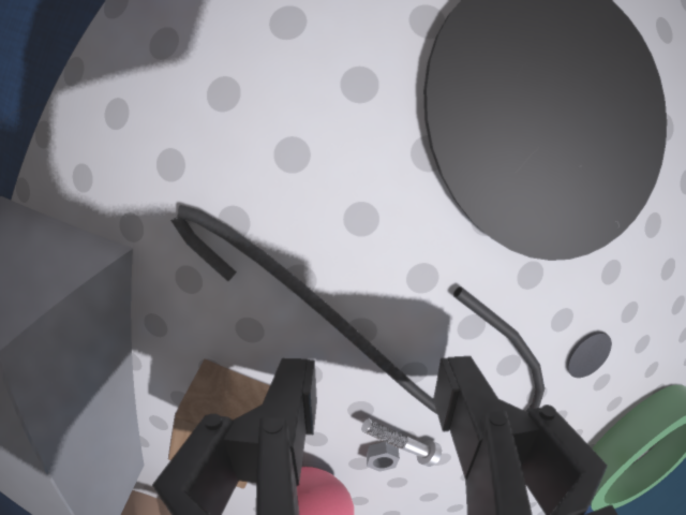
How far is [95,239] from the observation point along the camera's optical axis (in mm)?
99

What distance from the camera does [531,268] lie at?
4.09 inches

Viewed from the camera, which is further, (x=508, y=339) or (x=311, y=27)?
(x=508, y=339)

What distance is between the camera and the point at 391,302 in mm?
109

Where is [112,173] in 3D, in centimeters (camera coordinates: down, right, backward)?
(-2.7, -7.5, -9.5)

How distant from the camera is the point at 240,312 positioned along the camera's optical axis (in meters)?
0.11

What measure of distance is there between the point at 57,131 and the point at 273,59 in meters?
0.08

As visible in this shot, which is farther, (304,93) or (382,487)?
(382,487)

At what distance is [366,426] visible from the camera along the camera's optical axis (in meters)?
0.12

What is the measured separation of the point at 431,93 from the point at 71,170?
11.9cm

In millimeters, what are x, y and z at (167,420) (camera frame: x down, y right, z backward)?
(75, -81, -135)

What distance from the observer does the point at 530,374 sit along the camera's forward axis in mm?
121

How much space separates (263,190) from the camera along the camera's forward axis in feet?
0.32

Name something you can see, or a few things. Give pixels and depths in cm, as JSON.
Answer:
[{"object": "box", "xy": [65, 367], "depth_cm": 7.4}, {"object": "coin", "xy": [588, 354], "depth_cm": 11.5}, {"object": "nut", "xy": [382, 452], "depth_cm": 12.9}, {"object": "coaster", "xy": [546, 121], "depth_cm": 8.3}, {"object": "bolt", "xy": [423, 452], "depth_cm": 12.6}, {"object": "ball", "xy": [323, 494], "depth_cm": 11.7}]

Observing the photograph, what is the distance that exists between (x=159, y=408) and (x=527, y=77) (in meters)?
0.19

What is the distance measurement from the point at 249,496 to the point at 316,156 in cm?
17.7

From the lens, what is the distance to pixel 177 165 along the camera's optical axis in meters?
0.09

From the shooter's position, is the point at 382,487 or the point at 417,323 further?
the point at 382,487
